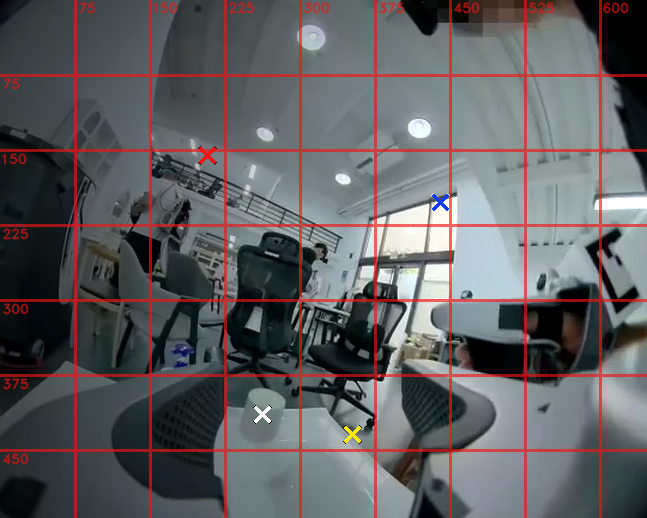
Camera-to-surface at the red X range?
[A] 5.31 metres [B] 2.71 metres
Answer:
[A]
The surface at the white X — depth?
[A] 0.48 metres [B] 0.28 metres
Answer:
[B]
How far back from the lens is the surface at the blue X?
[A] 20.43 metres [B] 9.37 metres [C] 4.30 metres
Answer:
[C]
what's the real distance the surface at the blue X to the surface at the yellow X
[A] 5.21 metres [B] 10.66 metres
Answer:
[A]
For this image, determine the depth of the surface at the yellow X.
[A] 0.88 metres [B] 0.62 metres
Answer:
[A]
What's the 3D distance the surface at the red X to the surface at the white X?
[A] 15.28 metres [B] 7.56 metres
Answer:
[B]
